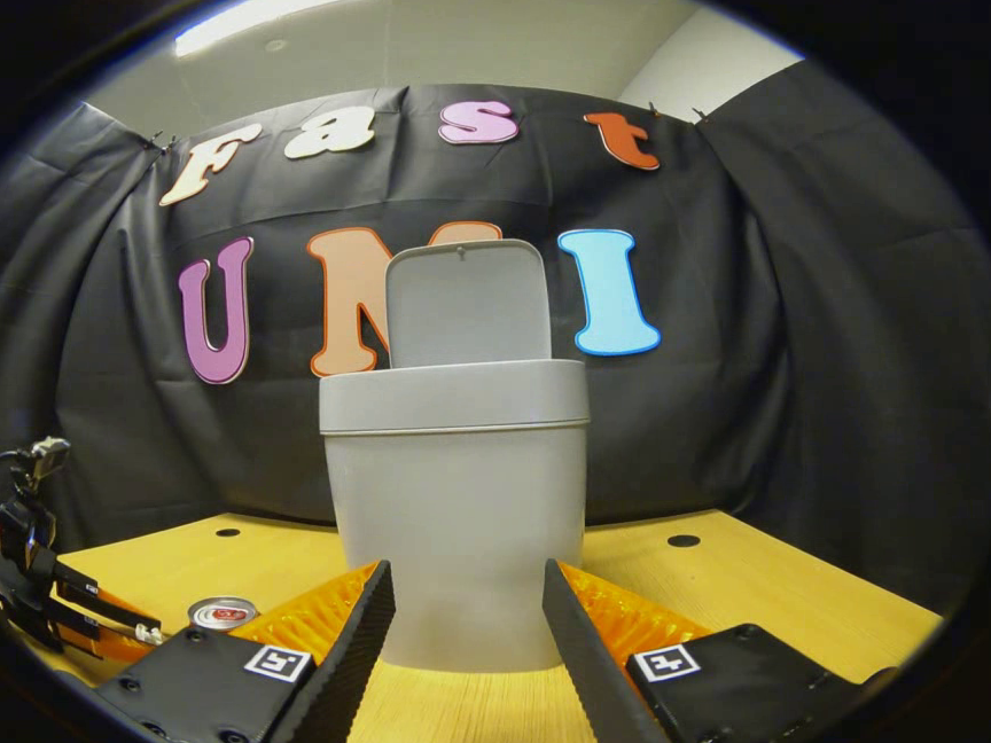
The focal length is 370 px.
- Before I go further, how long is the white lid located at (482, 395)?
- Approximately 18.3 cm
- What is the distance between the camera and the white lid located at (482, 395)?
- Approximately 22.7 cm
